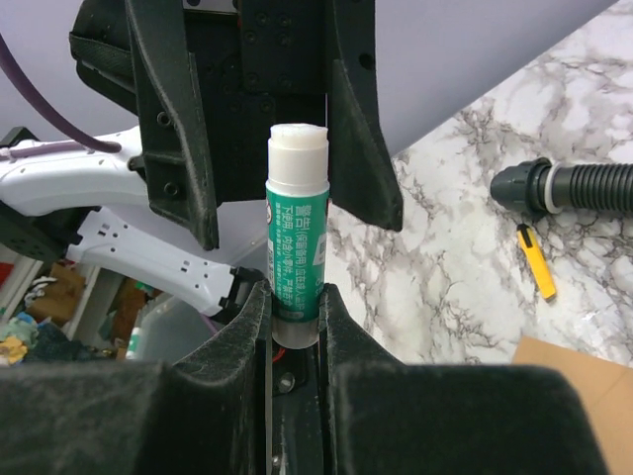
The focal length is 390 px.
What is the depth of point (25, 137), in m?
0.39
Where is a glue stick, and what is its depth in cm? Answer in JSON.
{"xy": [298, 187], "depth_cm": 10.8}
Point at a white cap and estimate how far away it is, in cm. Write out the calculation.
Position in the image: (298, 145)
Endpoints: (298, 124), (298, 193)
Size in the image = 193 - 124 = 69 px
Actual size ≈ 1.9 cm
Distance from the camera = focal length * actual size / size in the image = 390 * 1.9 / 69 = 10.7 cm
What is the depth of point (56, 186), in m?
0.35
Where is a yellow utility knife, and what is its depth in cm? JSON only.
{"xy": [537, 262], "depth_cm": 42.0}
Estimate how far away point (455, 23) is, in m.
0.60
